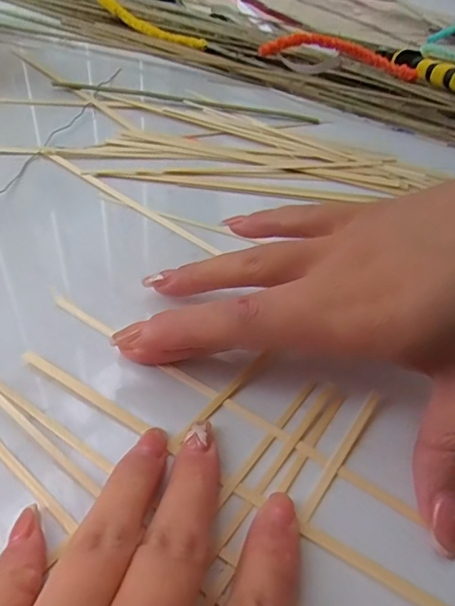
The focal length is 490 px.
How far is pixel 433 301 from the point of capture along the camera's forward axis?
0.446 feet

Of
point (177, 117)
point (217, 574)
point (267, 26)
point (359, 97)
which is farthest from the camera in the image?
point (267, 26)

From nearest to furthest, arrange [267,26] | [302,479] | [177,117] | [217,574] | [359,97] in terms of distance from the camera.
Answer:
[217,574] < [302,479] < [177,117] < [359,97] < [267,26]

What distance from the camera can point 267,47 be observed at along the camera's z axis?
38.2 centimetres

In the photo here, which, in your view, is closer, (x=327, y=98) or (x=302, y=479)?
(x=302, y=479)

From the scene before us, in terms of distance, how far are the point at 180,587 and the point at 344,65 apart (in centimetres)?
38.2

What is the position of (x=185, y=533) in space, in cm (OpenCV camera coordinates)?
(-1.0, 5.7, 11.9)

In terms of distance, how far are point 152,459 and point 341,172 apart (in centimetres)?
21.2

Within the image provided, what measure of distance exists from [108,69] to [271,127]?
14.1 centimetres

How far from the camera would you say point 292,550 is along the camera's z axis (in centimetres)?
13.0

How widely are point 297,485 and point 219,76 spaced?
320mm

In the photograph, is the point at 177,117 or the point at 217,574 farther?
the point at 177,117

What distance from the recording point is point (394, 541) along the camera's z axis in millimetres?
143

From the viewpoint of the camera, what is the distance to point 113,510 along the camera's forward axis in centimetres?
12.1

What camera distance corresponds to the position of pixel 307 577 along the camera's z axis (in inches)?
5.24

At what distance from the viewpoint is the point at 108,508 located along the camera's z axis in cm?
12.2

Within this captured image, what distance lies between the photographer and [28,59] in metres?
0.36

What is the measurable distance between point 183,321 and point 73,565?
0.07 metres

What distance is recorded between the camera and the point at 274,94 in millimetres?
365

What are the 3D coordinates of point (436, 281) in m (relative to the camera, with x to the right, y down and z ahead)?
(0.059, -0.006, 0.137)

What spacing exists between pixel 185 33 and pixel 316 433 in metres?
0.37

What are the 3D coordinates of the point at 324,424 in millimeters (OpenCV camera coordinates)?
(33, 42, 168)

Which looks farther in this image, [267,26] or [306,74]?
[267,26]
